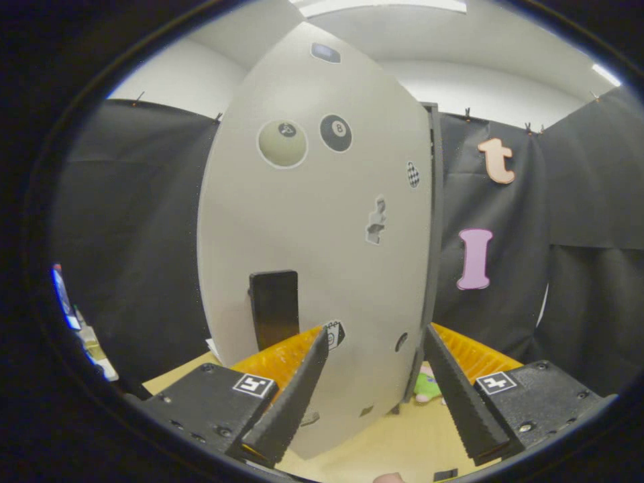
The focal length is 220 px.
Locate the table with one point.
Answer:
(402, 435)

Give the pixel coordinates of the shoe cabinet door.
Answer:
[314, 221]

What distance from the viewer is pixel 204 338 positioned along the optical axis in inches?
39.33

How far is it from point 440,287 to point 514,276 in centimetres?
37.4

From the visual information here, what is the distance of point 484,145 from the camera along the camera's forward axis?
2.445 ft

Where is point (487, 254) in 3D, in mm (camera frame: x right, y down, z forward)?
(702, 59, 749)

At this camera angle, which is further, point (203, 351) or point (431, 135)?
point (203, 351)

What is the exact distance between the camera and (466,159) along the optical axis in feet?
2.569

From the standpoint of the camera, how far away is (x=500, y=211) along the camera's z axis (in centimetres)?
72.9

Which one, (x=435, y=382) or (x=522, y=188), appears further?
(x=522, y=188)

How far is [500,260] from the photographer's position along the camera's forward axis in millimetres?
726

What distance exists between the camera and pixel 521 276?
67.8cm

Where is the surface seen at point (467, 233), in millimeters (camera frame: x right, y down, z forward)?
(608, -44, 785)

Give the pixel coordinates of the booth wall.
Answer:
[603,221]

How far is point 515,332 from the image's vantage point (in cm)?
66.4

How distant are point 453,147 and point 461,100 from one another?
43.1 centimetres

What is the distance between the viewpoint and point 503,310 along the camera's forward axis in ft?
2.312

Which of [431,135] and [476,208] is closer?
[431,135]

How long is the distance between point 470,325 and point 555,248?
60.3cm

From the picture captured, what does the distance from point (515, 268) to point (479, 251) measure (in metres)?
0.215
